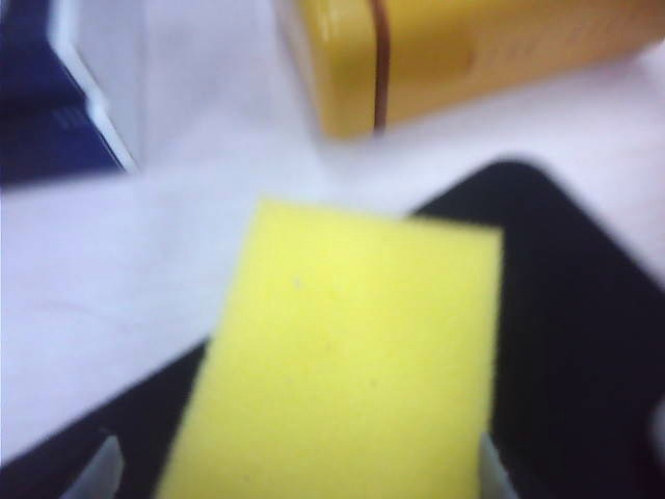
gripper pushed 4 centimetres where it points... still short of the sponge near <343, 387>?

no

